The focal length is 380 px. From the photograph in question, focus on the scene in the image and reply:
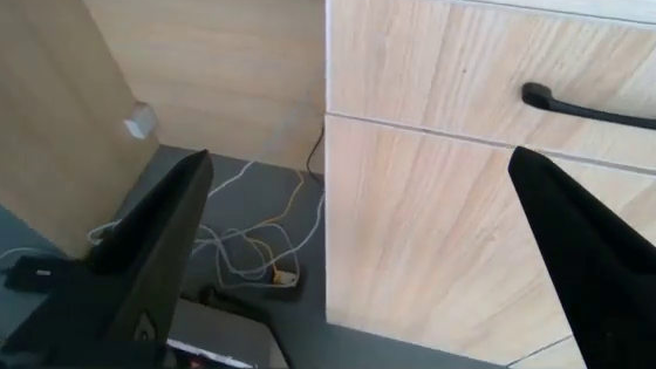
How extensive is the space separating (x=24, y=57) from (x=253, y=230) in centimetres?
71.1

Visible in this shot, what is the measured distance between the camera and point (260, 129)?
1.216 meters

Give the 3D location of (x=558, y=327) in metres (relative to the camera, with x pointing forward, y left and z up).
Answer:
(0.723, -0.435, -0.270)

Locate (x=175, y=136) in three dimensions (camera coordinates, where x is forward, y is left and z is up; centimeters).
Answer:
(137.1, 54.1, 17.0)

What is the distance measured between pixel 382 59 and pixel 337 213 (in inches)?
11.73

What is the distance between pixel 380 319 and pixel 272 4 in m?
0.765

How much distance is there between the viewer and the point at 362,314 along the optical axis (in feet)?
3.040

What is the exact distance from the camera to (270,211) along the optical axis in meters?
1.249

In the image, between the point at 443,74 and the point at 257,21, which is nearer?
the point at 443,74

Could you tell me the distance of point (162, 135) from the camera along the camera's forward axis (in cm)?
138.3

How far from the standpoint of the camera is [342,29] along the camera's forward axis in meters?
0.297

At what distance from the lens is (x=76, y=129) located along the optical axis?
1.045m

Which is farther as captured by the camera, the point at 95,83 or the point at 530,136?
the point at 95,83

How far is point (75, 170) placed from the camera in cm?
107.3

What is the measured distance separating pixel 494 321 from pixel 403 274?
0.243 m

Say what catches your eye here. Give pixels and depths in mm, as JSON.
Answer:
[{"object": "drawer fronts", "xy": [491, 200], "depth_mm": 465}]

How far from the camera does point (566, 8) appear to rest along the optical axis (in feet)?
0.805
